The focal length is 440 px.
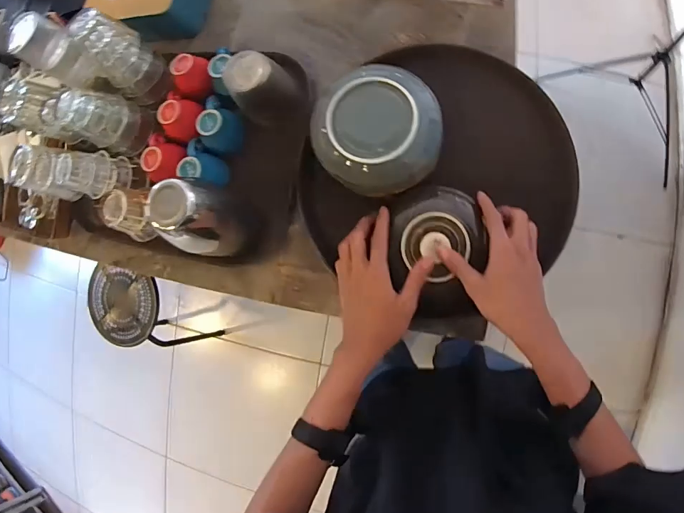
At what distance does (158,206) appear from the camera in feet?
1.29

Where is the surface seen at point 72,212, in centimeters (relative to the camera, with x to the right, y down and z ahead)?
(-46.5, -7.3, 65.0)

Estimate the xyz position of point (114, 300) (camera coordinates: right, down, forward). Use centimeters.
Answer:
(-69.6, 14.0, 120.5)

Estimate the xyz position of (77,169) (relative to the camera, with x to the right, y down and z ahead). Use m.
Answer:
(-0.364, -0.118, 0.514)

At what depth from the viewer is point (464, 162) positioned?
498mm

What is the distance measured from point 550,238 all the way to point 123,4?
2.277 ft

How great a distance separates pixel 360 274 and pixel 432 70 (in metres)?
0.28

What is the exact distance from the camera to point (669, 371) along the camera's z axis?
1.05 metres

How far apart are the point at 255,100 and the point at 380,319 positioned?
31.8cm

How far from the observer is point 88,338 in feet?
5.92

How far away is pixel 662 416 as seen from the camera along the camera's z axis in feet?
3.24

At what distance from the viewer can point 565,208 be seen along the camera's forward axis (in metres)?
0.47

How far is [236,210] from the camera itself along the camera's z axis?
1.846 ft

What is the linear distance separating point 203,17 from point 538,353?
0.69m

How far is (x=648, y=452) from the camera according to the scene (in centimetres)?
101.7

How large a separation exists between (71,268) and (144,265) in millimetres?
1597

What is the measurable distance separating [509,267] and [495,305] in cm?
4.3

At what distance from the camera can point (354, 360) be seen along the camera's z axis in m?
0.45
